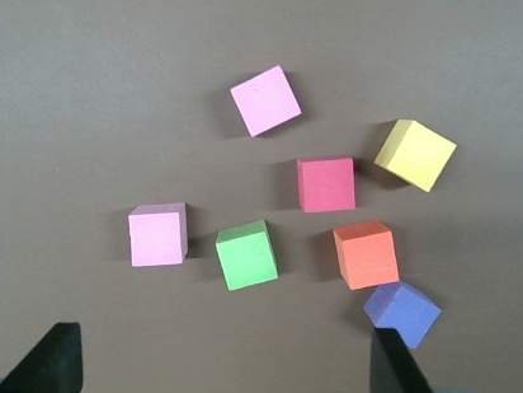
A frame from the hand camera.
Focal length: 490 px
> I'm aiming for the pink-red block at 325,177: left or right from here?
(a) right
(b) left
a
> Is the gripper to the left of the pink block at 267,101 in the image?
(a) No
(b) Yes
b
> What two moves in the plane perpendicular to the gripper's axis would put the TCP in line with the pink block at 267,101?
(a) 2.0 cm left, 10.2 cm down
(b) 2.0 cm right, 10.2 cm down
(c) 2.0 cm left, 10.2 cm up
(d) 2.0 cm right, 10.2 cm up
d
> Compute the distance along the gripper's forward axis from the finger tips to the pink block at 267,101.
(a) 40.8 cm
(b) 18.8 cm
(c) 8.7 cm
a
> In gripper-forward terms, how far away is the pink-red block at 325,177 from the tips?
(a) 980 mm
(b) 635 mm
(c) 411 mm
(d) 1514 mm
c
